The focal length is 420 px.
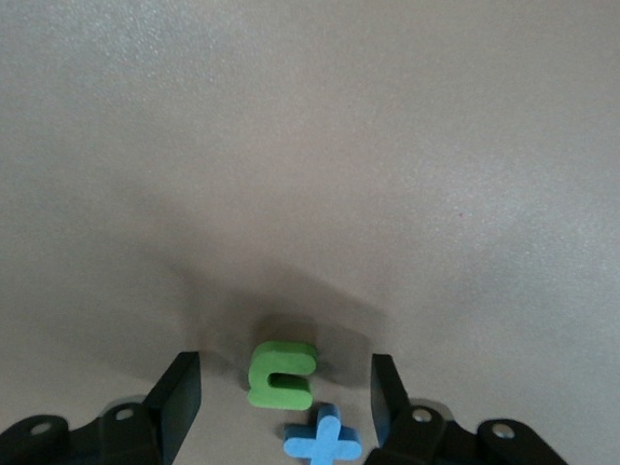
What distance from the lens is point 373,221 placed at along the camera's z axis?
0.148 m

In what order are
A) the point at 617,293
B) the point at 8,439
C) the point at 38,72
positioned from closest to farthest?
1. the point at 8,439
2. the point at 38,72
3. the point at 617,293

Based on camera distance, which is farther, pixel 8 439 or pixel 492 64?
pixel 492 64

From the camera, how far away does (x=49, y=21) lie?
0.132 meters

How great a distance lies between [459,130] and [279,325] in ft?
0.309

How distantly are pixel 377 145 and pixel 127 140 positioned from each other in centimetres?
8.5

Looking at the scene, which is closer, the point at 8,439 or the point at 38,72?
the point at 8,439

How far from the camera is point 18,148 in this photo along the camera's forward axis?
140 mm

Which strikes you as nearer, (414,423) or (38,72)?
(414,423)

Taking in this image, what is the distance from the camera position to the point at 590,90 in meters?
0.141

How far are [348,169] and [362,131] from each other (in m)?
0.014

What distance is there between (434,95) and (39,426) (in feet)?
0.488

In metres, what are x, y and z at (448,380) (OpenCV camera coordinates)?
(0.054, 0.057, 0.162)

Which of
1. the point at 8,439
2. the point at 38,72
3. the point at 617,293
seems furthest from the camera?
the point at 617,293

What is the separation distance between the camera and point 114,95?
13.7 cm

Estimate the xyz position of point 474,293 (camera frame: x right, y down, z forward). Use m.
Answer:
(0.061, 0.023, 0.155)

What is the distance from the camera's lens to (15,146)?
0.139m

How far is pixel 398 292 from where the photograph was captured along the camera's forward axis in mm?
154

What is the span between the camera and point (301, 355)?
0.150 meters

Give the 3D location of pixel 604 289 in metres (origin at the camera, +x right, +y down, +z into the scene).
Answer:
(0.111, 0.021, 0.156)

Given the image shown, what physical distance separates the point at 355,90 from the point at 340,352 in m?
0.095

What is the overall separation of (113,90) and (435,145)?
0.109 meters

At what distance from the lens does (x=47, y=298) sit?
0.150m
